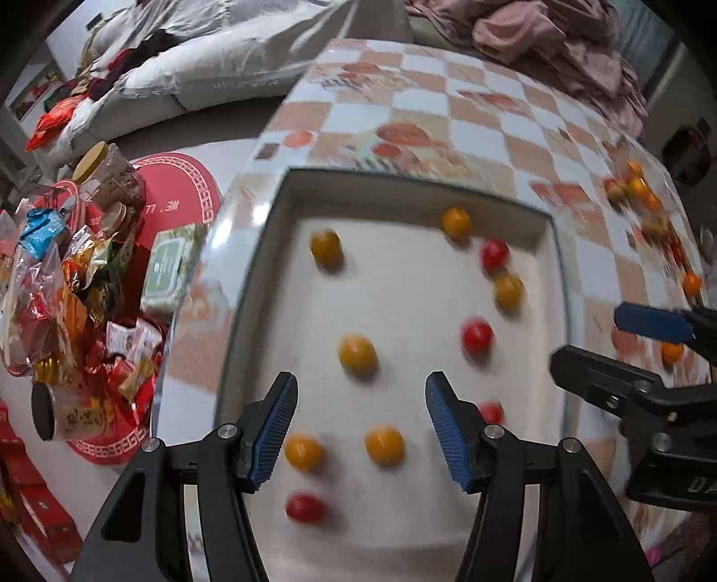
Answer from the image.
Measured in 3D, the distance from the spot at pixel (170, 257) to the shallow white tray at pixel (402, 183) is 36.0 cm.
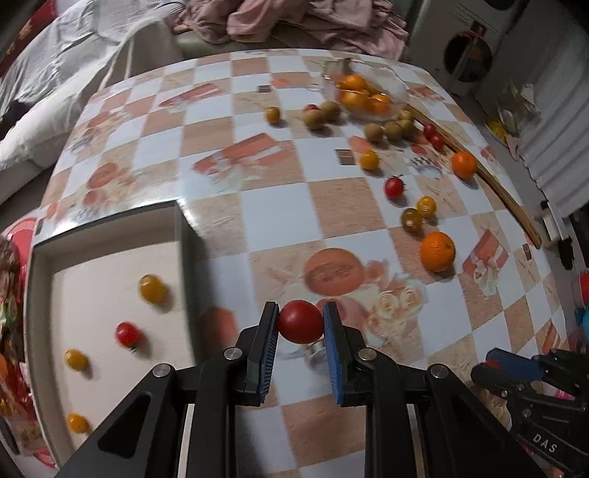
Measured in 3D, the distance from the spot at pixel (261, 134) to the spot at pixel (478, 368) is 31.5 cm.
